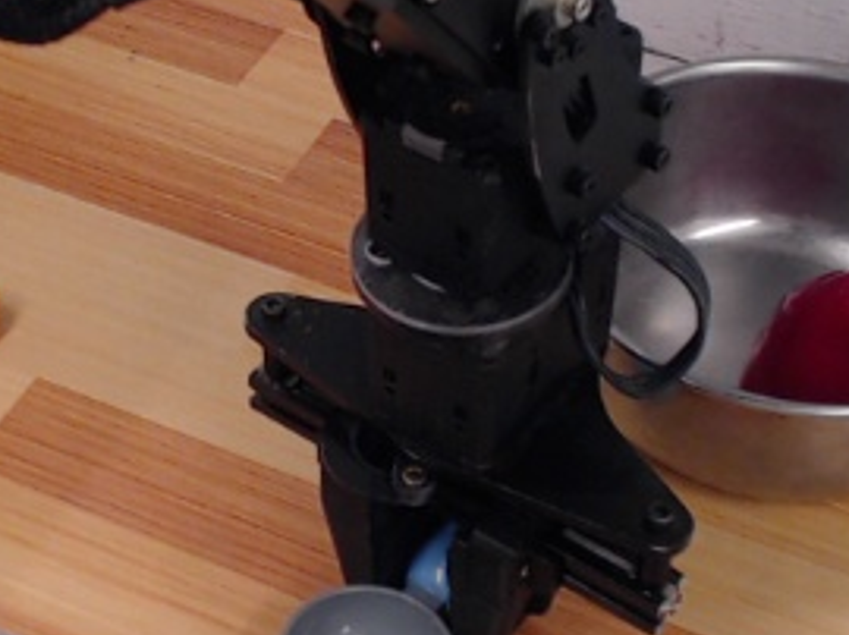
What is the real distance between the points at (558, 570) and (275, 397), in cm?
7.2
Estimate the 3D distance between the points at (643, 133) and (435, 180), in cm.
3.8
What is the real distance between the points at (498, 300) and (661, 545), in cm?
5.9
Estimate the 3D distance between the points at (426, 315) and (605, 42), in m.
0.061
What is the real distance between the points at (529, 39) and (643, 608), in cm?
13.5
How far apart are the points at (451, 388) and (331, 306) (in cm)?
5.1
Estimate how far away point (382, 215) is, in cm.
33.2
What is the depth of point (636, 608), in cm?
37.0
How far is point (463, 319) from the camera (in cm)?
33.0
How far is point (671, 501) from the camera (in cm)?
35.9
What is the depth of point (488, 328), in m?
0.329
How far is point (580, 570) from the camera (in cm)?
37.4
